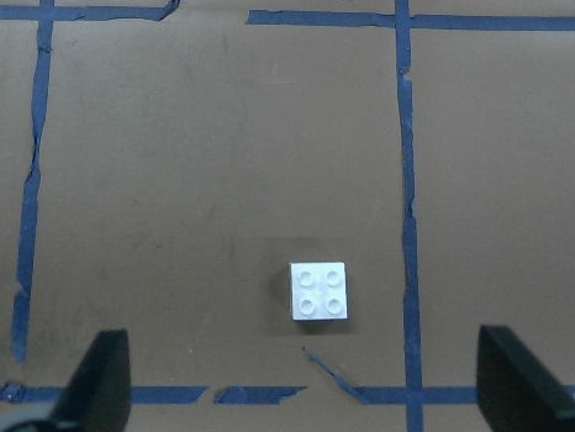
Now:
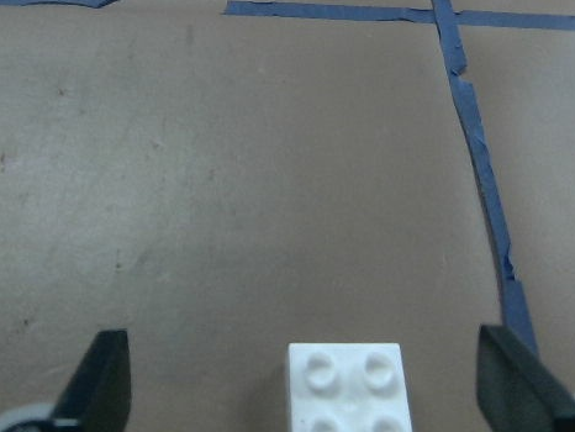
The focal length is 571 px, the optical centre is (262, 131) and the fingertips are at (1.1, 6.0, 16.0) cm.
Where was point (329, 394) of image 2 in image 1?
[310, 287]
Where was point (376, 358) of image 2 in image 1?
[332, 272]
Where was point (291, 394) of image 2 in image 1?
[292, 287]
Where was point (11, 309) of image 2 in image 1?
[149, 240]
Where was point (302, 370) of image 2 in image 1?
[298, 278]
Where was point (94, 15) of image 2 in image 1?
[158, 28]
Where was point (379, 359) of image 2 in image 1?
[334, 272]
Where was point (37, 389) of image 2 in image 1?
[169, 280]
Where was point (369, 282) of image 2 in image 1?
[333, 219]
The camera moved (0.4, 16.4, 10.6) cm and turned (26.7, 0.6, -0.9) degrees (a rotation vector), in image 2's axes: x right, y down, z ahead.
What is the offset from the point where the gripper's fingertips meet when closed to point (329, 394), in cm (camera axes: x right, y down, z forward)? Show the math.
In image 1: (310, 287)
Lens distortion: small
With the camera's turn undone = (310, 287) rotated by (-26.7, -0.6, 0.9) degrees = (312, 645)
Disparity in y = 645 - 394 = 251 px
Pixels from centre = 645 - 131 = 514 px
Depth = (focal length * move down - pixels from centre * move ahead) / disparity = (571 * 16.4 - 514 * 10.6) / 251 = (9364.4 - 5448.4) / 251 = 3916 / 251 = 15.6 cm
Right of the camera = (x - centre x) * depth / focal length = (329 - 262) * 15.6 / 571 = 1.8 cm
Down from the camera = (y - centre y) * depth / focal length = (394 - 131) * 15.6 / 571 = 7.2 cm
Offset = (right, down, depth) - fingertips = (1.8, 7.2, 15.6) - (1.1, 6.0, 16.0) = (0.7, 1.2, -0.4) cm
Is that point where the fingertips would close? maybe
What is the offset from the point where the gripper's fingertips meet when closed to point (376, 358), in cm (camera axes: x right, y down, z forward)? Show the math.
In image 1: (332, 272)
Lens distortion: small
With the camera's turn undone = (332, 272) rotated by (-26.7, -0.6, 0.9) degrees = (339, 621)
Disparity in y = 621 - 358 = 263 px
Pixels from centre = 621 - 131 = 490 px
Depth = (focal length * move down - pixels from centre * move ahead) / disparity = (571 * 16.4 - 490 * 10.6) / 263 = (9364.4 - 5194) / 263 = 4170.4 / 263 = 15.9 cm
Right of the camera = (x - centre x) * depth / focal length = (376 - 262) * 15.9 / 571 = 3.2 cm
Down from the camera = (y - centre y) * depth / focal length = (358 - 131) * 15.9 / 571 = 6.3 cm
Offset = (right, down, depth) - fingertips = (3.2, 6.3, 15.9) - (1.1, 6.0, 16.0) = (2.1, 0.3, -0.1) cm
Is that point where the fingertips would close? maybe
